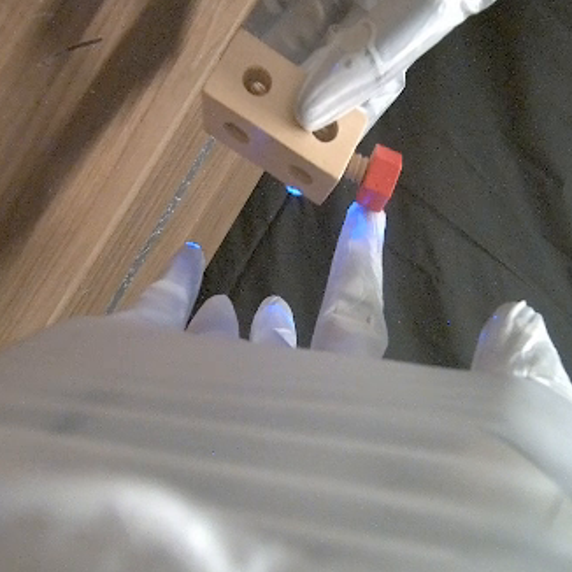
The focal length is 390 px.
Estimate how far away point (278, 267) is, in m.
0.628
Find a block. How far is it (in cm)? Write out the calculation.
Location: (286, 116)
Edge pixels: (212, 72), (348, 163)
Apparent size = √((348 - 212)² + (163 - 72)²) = 164 px
Actual size ≈ 5.4 cm
Depth = focal length × actual size / apparent size = 390 × 5.4 / 164 = 12.8 cm
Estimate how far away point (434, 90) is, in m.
0.664
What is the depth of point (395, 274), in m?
0.649
